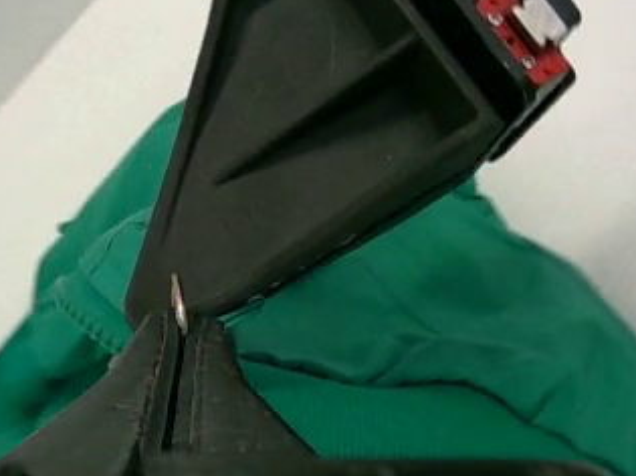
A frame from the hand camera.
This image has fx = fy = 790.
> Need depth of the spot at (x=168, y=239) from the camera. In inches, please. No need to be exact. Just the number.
6
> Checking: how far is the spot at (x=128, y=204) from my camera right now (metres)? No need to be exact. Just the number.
0.44
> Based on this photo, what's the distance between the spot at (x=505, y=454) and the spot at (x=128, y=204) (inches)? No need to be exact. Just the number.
12
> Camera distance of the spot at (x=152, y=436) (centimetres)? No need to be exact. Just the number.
9
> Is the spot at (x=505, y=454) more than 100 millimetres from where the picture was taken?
yes
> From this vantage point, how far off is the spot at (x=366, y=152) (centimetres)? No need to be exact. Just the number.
16
